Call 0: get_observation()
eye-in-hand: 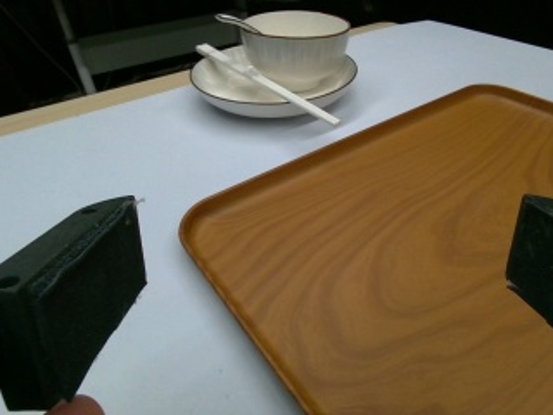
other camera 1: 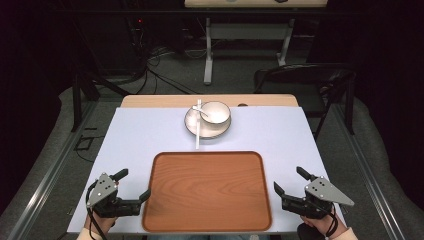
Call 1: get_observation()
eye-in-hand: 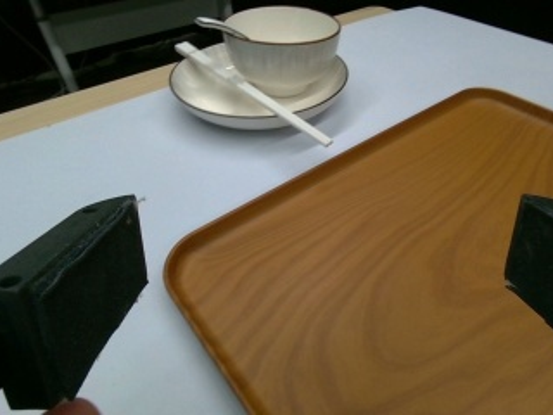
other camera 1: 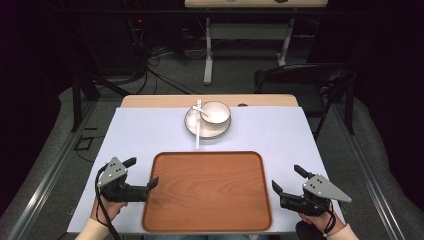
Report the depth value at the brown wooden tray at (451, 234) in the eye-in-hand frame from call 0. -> Around 24.7 cm
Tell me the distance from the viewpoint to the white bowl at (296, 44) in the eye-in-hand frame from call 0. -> Around 35.4 cm
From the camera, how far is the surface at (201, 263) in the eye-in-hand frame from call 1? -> Around 24.6 cm
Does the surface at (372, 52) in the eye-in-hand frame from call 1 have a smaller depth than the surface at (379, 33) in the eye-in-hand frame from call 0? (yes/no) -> Yes
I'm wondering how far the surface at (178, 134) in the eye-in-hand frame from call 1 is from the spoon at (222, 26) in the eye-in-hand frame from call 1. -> Around 10.4 cm
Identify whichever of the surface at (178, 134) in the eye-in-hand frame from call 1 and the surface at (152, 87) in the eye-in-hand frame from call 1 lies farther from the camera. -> The surface at (152, 87) in the eye-in-hand frame from call 1
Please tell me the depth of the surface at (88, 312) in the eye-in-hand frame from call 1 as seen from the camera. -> Around 7.3 cm
